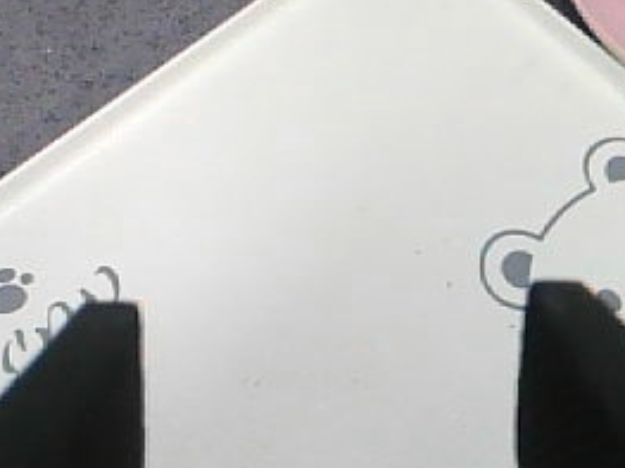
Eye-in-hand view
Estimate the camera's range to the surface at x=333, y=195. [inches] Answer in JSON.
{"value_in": 19.9}
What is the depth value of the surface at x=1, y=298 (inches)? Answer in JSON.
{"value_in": 18.9}
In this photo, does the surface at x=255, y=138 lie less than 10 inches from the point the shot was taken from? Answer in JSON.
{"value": false}
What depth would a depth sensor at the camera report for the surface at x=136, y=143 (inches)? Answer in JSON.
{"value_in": 20.1}
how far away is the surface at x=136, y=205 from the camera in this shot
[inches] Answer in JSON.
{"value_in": 19.6}
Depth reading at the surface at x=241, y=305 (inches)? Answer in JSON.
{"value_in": 19.0}
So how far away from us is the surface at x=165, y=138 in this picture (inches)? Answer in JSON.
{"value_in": 20.2}
